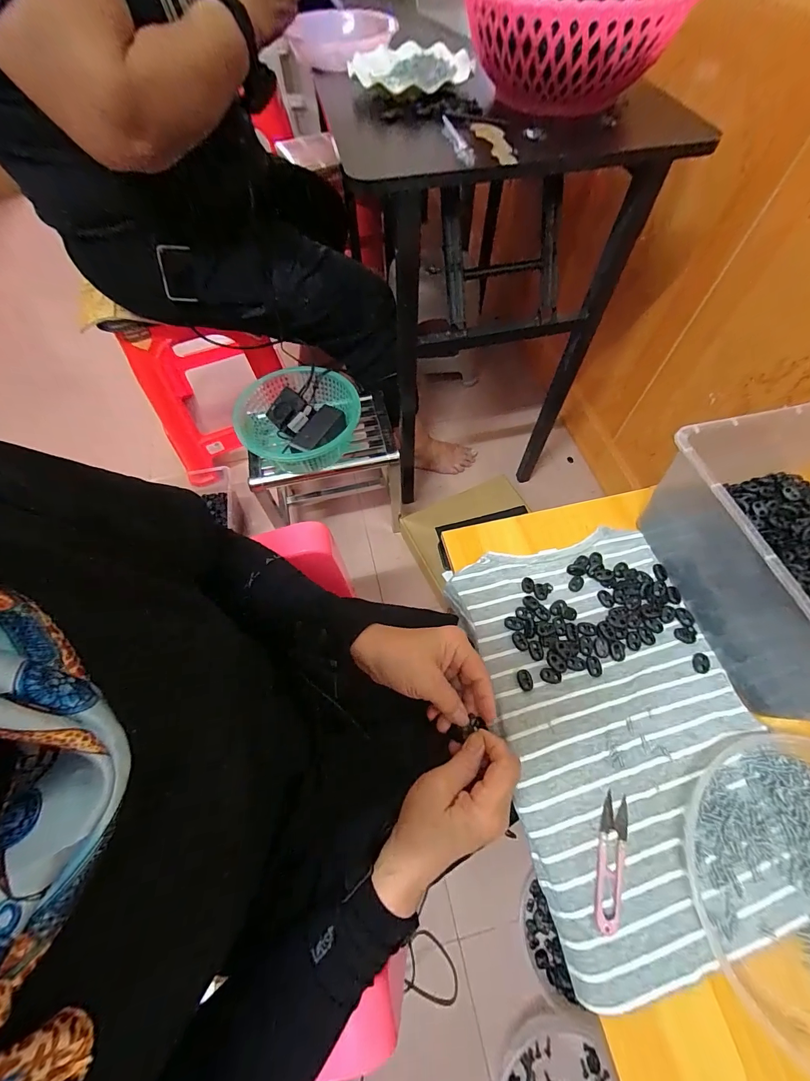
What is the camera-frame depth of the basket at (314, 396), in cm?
80.2
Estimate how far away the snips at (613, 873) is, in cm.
34.8
